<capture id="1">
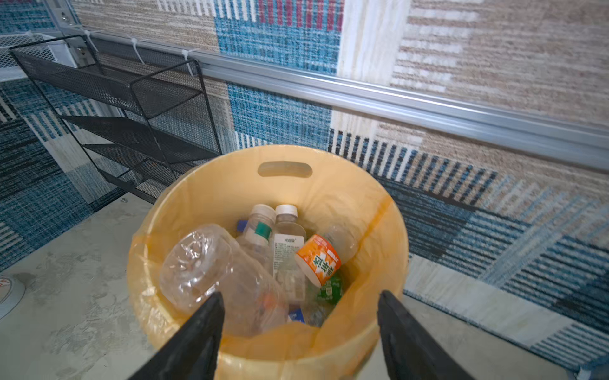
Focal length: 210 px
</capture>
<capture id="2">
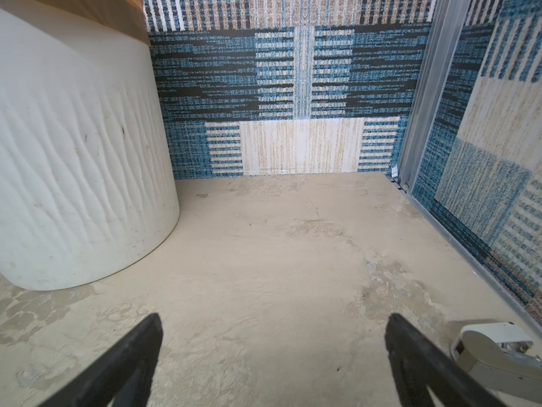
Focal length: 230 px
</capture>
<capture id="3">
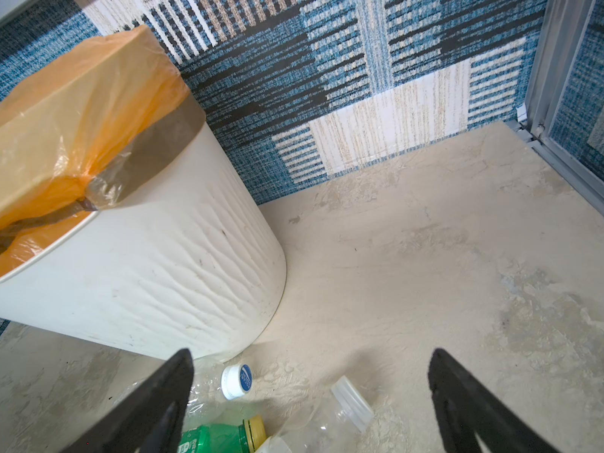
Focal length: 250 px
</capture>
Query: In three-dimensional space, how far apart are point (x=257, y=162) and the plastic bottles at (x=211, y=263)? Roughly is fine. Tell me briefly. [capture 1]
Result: That's roughly 179 mm.
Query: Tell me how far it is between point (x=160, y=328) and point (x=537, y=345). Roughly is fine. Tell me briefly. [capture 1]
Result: Straight line: 636 mm.
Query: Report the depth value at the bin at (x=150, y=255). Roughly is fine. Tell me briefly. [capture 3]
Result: 207 mm or so.
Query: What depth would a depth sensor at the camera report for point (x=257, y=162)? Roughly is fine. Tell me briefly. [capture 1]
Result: Close to 327 mm.
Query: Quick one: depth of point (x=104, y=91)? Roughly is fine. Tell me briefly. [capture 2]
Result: 205 mm.
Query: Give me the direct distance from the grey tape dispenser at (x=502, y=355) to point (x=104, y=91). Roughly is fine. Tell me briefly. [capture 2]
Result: Around 383 mm.
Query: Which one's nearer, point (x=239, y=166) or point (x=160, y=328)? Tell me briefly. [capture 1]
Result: It's point (x=160, y=328).
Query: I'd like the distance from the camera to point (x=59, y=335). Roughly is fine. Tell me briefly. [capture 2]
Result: Approximately 225 mm.
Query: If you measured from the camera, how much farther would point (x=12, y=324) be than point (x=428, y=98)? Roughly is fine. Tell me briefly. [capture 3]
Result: 221 mm.
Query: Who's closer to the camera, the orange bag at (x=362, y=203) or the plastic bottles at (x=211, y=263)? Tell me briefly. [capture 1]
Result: Closer: the plastic bottles
